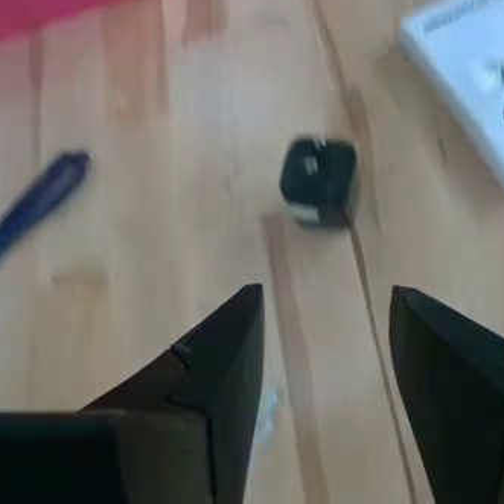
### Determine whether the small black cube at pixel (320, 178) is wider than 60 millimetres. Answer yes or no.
no

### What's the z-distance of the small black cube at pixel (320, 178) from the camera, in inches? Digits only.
8.7

